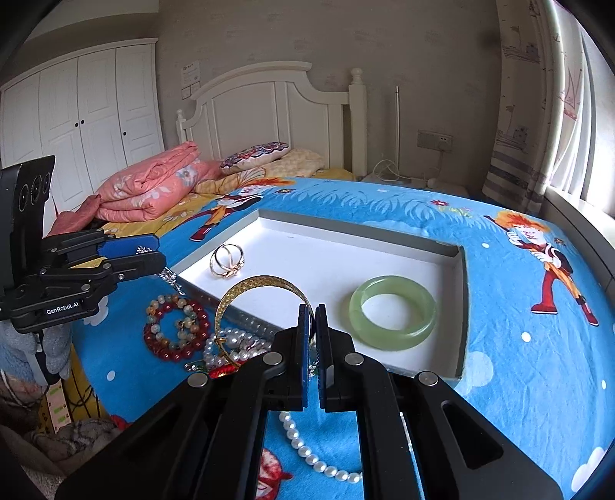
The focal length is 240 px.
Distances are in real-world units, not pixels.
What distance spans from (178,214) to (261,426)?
1.059m

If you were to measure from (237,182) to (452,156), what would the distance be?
104.9 centimetres

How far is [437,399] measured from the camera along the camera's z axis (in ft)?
0.183

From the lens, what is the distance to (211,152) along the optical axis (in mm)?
1591

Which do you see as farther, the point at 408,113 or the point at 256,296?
the point at 408,113

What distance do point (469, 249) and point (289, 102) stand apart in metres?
1.250

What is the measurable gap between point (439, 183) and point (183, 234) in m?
1.090

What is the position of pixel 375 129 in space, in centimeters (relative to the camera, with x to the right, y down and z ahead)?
(33.6, -63.0, 104.9)

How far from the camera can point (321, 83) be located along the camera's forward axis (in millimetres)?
1033

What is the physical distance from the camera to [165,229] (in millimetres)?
817

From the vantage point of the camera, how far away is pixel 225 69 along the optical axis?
1.203 meters

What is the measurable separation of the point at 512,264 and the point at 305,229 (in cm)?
30.5

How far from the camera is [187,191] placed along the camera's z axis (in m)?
1.118

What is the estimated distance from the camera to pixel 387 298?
0.220m

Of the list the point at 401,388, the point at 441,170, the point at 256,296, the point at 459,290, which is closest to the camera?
the point at 401,388

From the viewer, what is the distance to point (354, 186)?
0.514m

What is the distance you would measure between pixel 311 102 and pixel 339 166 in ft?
1.310

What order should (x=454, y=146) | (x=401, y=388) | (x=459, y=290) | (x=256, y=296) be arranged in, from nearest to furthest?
(x=401, y=388) < (x=459, y=290) < (x=256, y=296) < (x=454, y=146)

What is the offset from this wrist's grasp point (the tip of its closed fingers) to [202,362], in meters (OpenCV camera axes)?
(-0.092, 0.055, 0.044)

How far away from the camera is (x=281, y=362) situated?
0.257ft

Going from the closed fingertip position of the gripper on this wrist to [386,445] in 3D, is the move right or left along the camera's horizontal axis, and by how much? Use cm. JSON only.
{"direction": "right", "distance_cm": 1.8}

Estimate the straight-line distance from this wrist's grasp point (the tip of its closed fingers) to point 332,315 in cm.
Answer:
8.5

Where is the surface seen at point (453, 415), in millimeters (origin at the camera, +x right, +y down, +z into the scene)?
(45, 50, 51)

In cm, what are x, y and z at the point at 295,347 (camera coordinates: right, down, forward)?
(-0.6, 3.7, 8.9)

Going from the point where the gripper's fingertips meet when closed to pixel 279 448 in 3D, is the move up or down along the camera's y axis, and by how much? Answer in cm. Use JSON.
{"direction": "down", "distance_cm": 8.9}

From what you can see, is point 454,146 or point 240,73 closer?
point 454,146

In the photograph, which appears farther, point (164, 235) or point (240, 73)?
point (240, 73)
